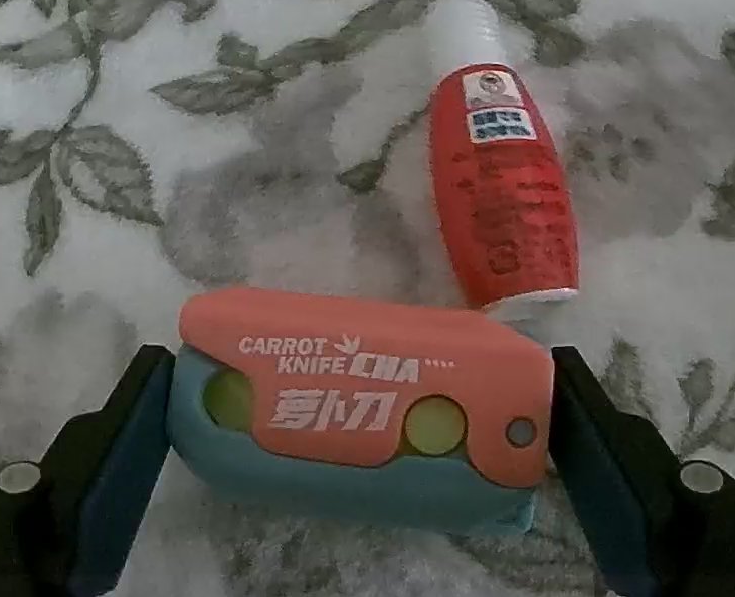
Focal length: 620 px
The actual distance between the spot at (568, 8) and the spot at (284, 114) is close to 81 millimeters.
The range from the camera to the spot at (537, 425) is 101 millimeters.
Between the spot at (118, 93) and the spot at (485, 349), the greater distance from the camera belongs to the spot at (118, 93).
